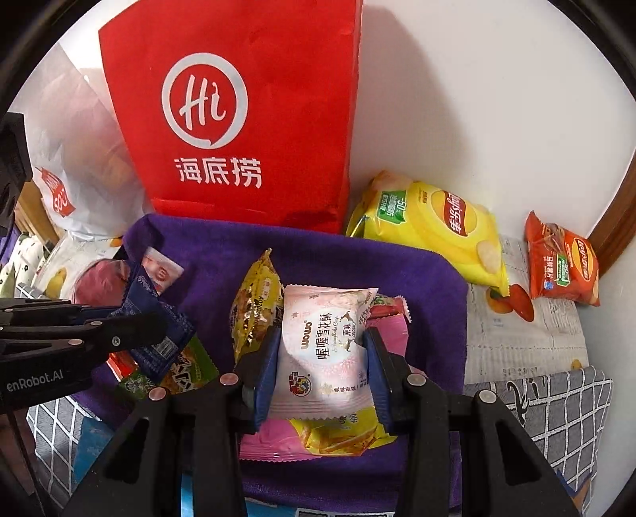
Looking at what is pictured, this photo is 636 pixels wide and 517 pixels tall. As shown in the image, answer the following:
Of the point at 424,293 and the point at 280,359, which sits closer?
the point at 280,359

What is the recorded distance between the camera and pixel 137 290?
0.12 meters

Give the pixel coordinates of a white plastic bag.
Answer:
(80, 159)

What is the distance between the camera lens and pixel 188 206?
227 mm

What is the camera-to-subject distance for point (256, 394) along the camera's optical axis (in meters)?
0.07

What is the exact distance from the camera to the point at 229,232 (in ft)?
0.73

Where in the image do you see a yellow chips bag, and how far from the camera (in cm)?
(437, 231), 22.0 cm

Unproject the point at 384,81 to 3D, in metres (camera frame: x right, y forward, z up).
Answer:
(0.063, 0.191, 0.194)

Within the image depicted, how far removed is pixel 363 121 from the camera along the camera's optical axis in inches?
9.11

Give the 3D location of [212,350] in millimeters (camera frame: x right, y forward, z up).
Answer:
(-90, 176, -65)

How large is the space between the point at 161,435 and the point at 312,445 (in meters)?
0.09

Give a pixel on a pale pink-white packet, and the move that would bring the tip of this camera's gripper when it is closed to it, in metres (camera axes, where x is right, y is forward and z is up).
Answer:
(322, 350), offset (-0.001, -0.027, 0.002)

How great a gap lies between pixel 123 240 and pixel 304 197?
20.7 centimetres

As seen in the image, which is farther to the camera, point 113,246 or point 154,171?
point 113,246

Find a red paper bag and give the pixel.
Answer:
(247, 119)

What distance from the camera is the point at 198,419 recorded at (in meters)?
0.06

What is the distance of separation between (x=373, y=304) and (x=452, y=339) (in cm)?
6.8

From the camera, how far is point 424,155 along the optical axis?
0.25m

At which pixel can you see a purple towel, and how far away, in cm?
(318, 255), 22.2 cm

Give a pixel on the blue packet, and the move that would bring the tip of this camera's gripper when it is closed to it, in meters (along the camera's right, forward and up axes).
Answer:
(175, 330), offset (-0.096, 0.004, -0.002)

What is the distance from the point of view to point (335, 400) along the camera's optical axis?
0.09 metres

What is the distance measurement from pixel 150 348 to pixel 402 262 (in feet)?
0.68

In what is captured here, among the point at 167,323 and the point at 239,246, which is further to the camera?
the point at 239,246
